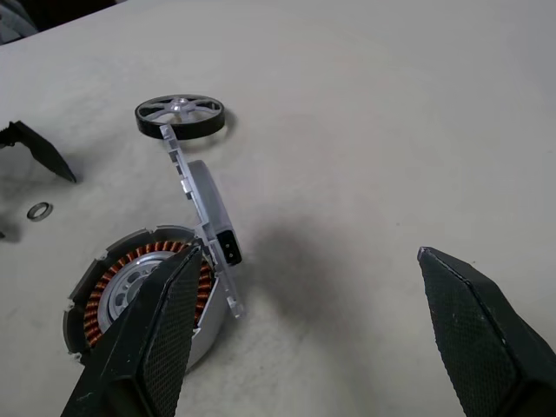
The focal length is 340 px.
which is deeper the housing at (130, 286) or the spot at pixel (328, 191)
the spot at pixel (328, 191)
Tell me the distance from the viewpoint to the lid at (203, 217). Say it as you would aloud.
fifteen centimetres
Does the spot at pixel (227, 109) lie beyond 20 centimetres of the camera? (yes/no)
yes
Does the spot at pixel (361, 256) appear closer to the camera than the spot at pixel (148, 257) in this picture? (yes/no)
no
